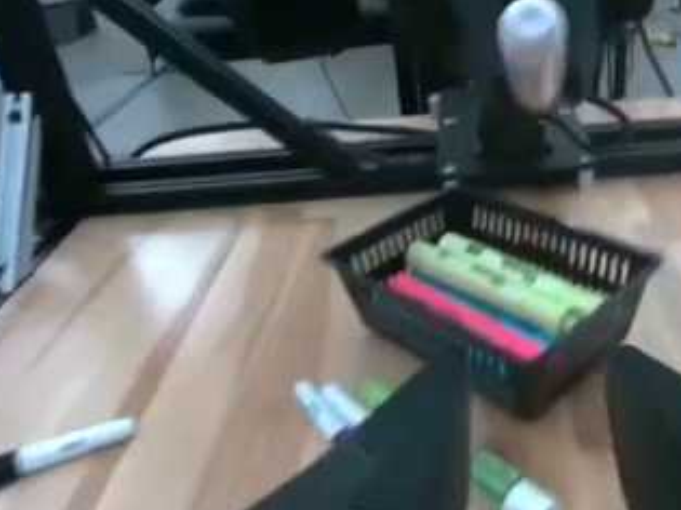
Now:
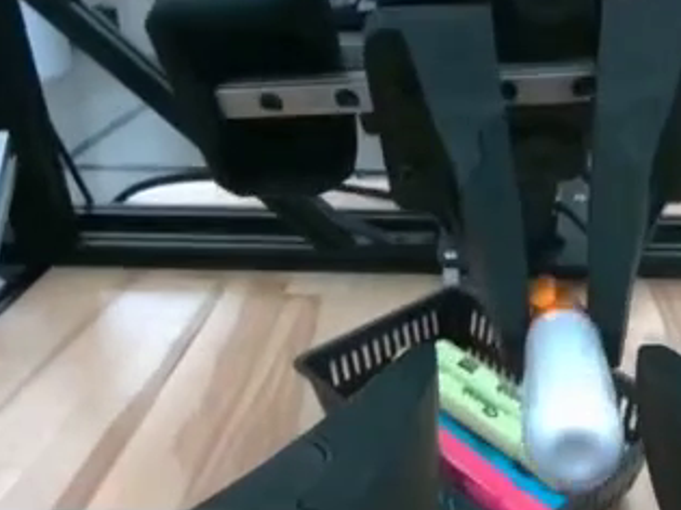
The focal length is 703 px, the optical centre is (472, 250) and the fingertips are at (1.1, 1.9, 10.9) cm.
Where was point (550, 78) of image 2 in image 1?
out of view
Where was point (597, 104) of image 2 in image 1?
out of view
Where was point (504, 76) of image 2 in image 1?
out of view
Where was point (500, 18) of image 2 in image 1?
out of view
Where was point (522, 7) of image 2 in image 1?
out of view
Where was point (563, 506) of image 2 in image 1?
[564, 349]
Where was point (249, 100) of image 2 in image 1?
out of view
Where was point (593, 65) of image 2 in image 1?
out of view
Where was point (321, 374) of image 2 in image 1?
[344, 264]
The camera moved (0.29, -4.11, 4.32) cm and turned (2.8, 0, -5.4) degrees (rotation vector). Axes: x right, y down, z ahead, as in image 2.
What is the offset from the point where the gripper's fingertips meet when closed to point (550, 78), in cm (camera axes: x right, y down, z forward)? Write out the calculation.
In image 1: out of view, so can't triangulate
Depth by eye ≈ 17.4 cm
Right of the camera = (x - centre x) × depth / focal length = (550 - 472) × 17.4 / 703 = 1.9 cm
Down from the camera = (y - centre y) × depth / focal length = (78 - 250) × 17.4 / 703 = -4.3 cm
From the fingertips = (right, down, depth) - fingertips = (1.9, -4.3, 17.4) - (1.1, 1.9, 10.9) = (0.8, -6.2, 6.5) cm
Is that point where the fingertips would close? no
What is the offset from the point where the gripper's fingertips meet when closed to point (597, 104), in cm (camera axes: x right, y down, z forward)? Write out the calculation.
In image 1: out of view, so can't triangulate
Depth by eye ≈ 14.6 cm
Right of the camera = (x - centre x) × depth / focal length = (597 - 472) × 14.6 / 703 = 2.6 cm
Down from the camera = (y - centre y) × depth / focal length = (104 - 250) × 14.6 / 703 = -3.0 cm
From the fingertips = (right, down, depth) - fingertips = (2.6, -3.0, 14.6) - (1.1, 1.9, 10.9) = (1.5, -4.9, 3.7) cm
Is that point where the fingertips would close? no
